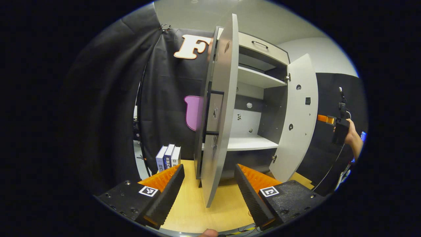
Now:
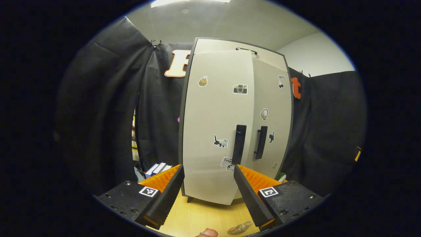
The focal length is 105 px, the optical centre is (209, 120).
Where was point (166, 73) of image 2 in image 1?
[176, 54]
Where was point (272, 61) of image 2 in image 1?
[278, 56]
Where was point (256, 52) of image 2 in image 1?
[267, 47]
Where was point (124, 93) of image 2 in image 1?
[129, 71]
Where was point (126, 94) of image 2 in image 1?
[131, 72]
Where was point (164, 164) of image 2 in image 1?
[173, 146]
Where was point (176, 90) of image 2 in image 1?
[185, 71]
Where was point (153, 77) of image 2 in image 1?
[160, 57]
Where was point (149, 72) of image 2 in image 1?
[156, 53]
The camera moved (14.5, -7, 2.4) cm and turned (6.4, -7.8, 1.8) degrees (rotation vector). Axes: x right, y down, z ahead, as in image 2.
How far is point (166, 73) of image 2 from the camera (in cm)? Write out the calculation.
Same point in image 1: (176, 54)
Lens distortion: too large to triangulate
Depth ≈ 68.1 cm
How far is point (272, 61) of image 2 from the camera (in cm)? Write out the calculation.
Same point in image 1: (278, 56)
Lens distortion: too large to triangulate
Depth ≈ 39.5 cm
